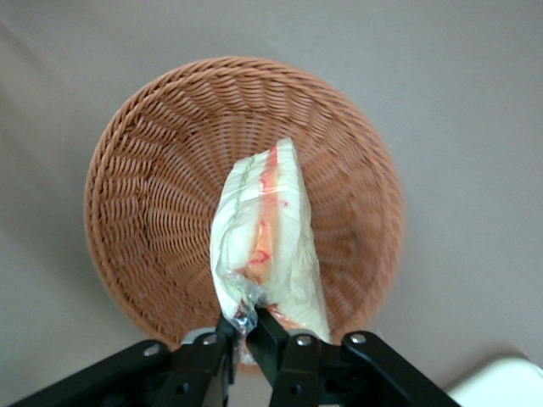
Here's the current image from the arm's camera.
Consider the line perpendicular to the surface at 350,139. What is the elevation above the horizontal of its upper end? ~26 deg.
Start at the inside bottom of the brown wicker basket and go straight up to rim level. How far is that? ~4.8 centimetres.
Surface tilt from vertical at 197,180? ~87 deg.
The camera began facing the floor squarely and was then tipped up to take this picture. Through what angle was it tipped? ~13 deg.
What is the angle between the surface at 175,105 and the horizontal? ~60 deg.
